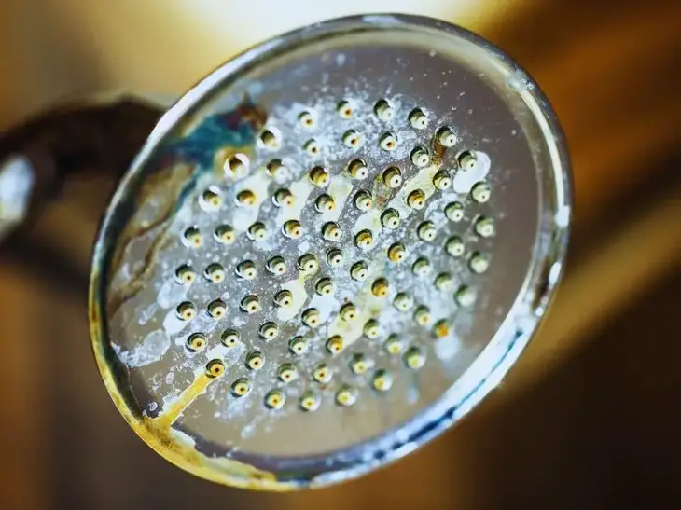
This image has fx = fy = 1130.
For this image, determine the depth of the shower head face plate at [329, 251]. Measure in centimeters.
31.4 centimetres.

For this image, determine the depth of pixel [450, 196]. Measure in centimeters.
32.2 centimetres.

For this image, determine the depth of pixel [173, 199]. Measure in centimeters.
28.6 centimetres.

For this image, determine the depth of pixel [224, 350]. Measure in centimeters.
31.6 centimetres.

